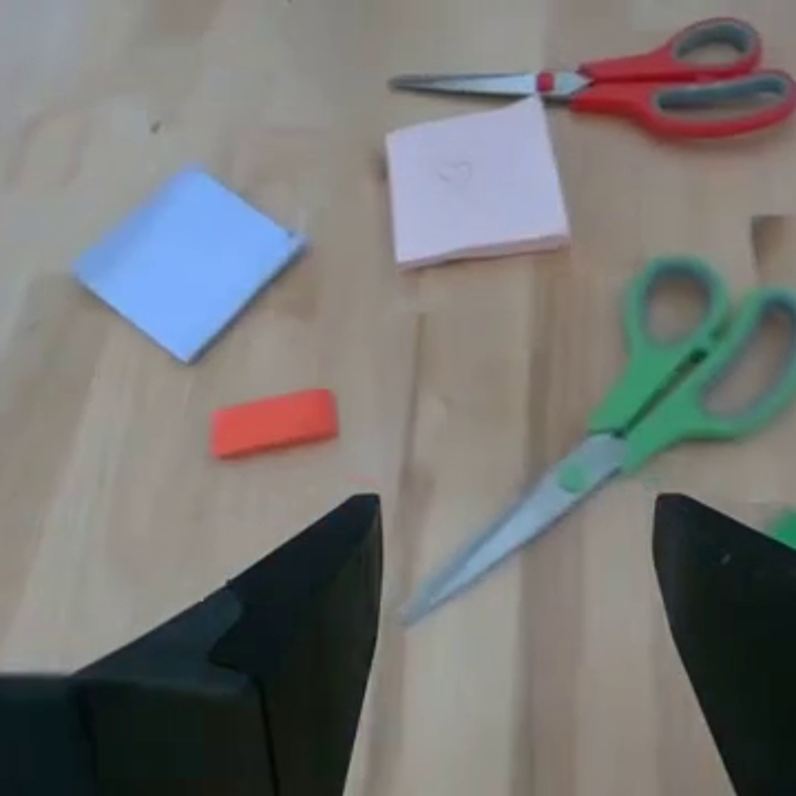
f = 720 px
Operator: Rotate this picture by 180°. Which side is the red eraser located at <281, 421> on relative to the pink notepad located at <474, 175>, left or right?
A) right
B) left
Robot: A
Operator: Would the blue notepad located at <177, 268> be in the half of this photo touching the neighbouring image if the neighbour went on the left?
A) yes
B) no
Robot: A
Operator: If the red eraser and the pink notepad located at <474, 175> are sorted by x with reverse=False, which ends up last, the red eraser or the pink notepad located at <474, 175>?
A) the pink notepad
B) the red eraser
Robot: A
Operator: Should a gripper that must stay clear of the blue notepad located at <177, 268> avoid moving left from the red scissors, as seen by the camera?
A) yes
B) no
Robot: A
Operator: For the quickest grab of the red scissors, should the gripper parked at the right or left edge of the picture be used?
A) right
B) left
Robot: A
